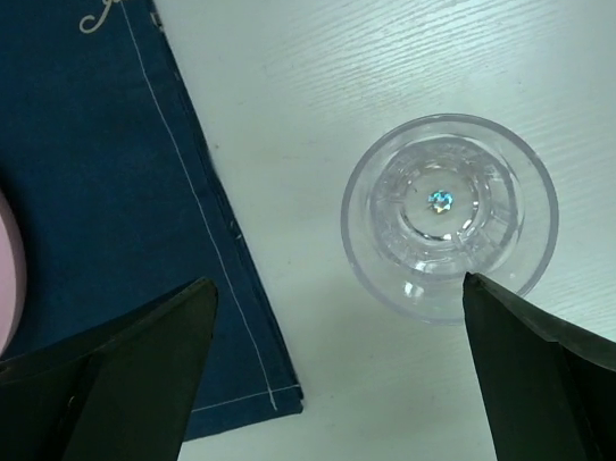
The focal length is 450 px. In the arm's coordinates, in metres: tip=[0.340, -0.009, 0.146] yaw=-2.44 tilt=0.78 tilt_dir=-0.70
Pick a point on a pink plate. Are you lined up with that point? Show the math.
Pink plate: at (7, 269)
Spot straight below the gripper: (380, 237)
Gap right in the image ≈ -0.254 m
Gap up in the image ≈ -0.023 m
Image right, in the arm's axes = (cos(yaw), sin(yaw)) = (cos(-2.44), sin(-2.44)) = (-0.764, -0.645)
Image up, in the arm's axes = (-sin(yaw), cos(yaw)) = (0.645, -0.764)
Move = gap right × image right + gap up × image up = -0.254 × (-0.764, -0.645) + (-0.023) × (0.645, -0.764) = (0.179, 0.181) m
Target = tip + move = (0.340, -0.009) + (0.179, 0.181) = (0.519, 0.172) m
Distance to move = √(0.179² + 0.181²) = 0.255 m
Lined up (within 0.02 m)? 0.255 ≥ 0.02, so no
